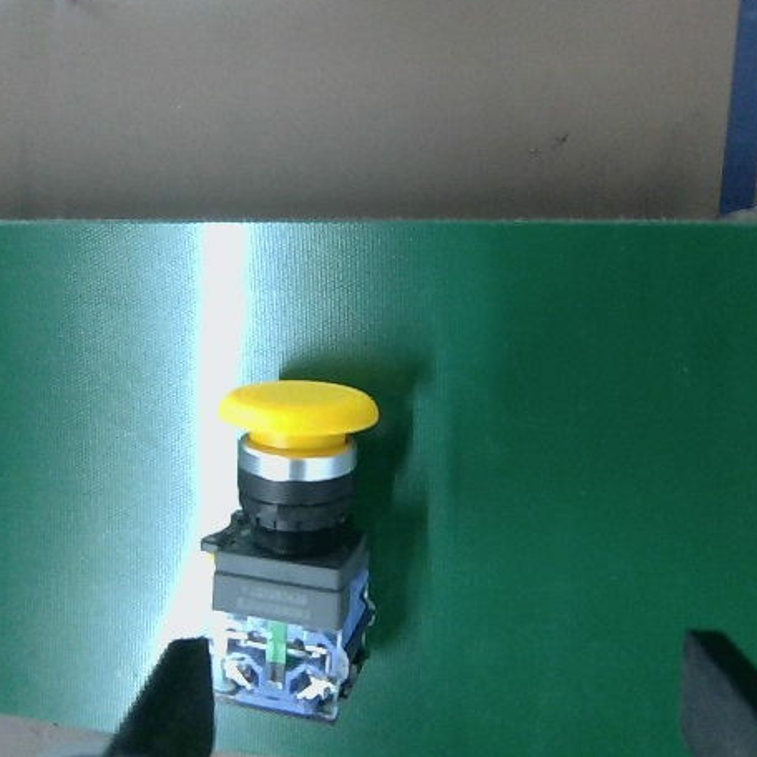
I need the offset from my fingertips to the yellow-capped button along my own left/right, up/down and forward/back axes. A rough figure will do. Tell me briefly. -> Approximately 33 mm left, 46 mm up and 21 mm forward.
